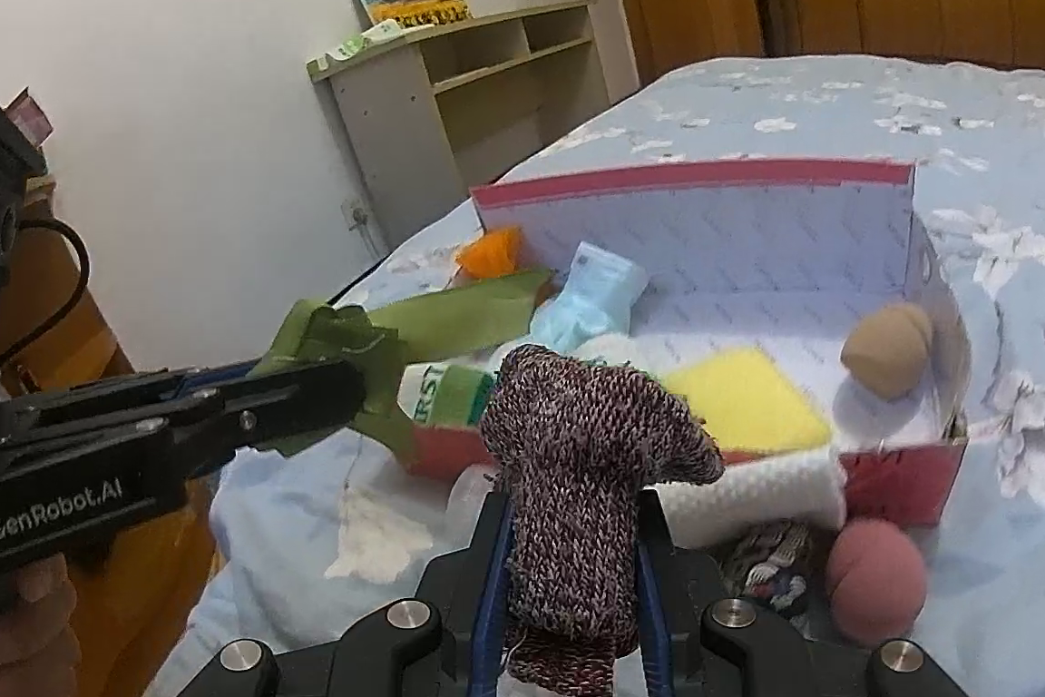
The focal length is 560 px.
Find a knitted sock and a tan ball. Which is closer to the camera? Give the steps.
Knitted sock: at (576, 436), depth ≈ 10.1 cm
Tan ball: at (889, 347), depth ≈ 22.6 cm
Compare the depths: 10.1 < 22.6
Closer: knitted sock
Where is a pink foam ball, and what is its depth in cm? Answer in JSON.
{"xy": [874, 568], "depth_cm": 16.0}
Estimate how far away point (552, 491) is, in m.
0.101
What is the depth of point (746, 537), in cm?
18.9
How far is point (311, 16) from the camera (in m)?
1.277
